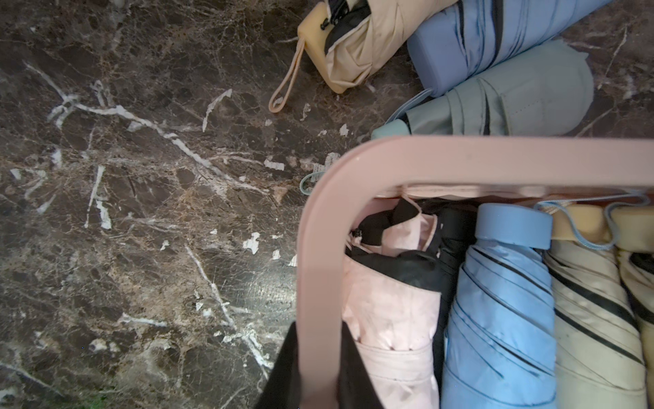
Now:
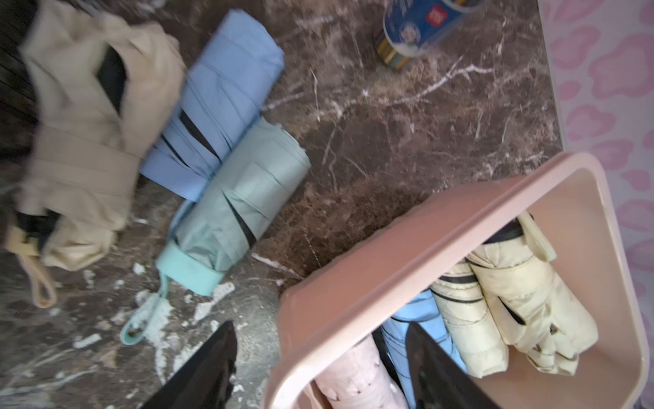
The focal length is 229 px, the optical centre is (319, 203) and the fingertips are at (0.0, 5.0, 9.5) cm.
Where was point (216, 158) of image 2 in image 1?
[493, 56]
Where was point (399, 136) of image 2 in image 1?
out of view
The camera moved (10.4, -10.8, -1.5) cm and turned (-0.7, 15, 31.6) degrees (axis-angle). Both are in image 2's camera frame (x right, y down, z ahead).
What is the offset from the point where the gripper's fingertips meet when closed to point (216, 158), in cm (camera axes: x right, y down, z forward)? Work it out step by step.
Same point in image 1: (493, 56)
Lens distortion: small
Corrected for the turn = (493, 56) rotated by (0.7, -15, -31.6) degrees = (328, 19)
Parallax in y = 19 - 158 = -139 px
Pixels from centre = 19 - 203 = -184 px
Depth = (focal length * move down - pixels from centre * move ahead) / parallax = (229 * (-10.8) - (-184) * (-1.5)) / (-139) = (-2473.2 - 276) / (-139) = -2749.2 / (-139) = 19.8 cm
Right of the camera ≈ -8.9 cm
Down from the camera ≈ -3.7 cm
Offset = (right, down, depth) - fingertips = (-8.9, -3.7, 19.8) - (0.0, 5.0, 9.5) = (-8.9, -8.7, 10.3) cm
Between the fingers? no
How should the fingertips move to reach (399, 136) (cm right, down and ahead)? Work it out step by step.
Same point in image 1: out of view, so can't triangulate
Depth by eye ≈ 29.5 cm
Right of the camera ≈ 10.2 cm
Down from the camera ≈ -8.2 cm
Offset = (right, down, depth) - fingertips = (10.2, -8.2, 29.5) - (0.0, 5.0, 9.5) = (10.2, -13.2, 20.0) cm
Between the fingers? no
